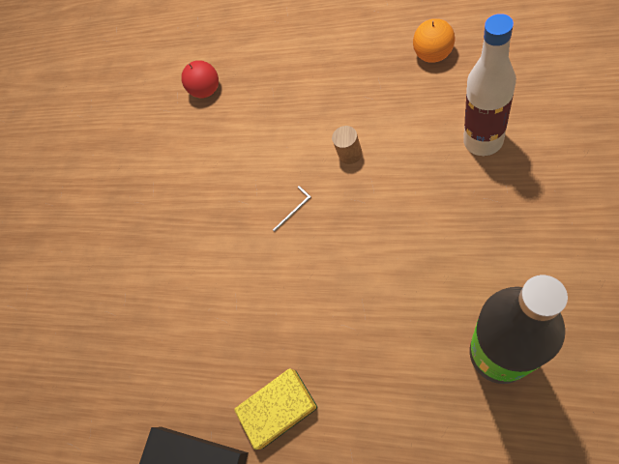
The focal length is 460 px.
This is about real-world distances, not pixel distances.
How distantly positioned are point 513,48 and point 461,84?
0.348 feet

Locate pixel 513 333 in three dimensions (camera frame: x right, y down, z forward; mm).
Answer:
(173, 86, 388)

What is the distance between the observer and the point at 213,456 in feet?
2.011

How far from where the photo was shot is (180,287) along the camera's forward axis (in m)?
0.756

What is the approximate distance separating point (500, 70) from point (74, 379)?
0.758 m

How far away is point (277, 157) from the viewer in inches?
31.59

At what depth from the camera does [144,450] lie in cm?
64.0

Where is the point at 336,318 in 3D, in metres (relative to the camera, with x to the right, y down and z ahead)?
(0.039, 0.125, 0.668)

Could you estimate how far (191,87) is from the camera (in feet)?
2.803

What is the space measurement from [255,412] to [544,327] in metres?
0.401

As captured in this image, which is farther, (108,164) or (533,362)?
(108,164)

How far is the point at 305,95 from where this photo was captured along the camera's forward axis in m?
0.838

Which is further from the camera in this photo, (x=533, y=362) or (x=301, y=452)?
(x=301, y=452)

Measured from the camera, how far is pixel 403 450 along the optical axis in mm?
581

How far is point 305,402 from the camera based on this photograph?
0.608 m

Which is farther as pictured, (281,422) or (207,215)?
(207,215)

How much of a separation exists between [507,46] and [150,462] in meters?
0.691
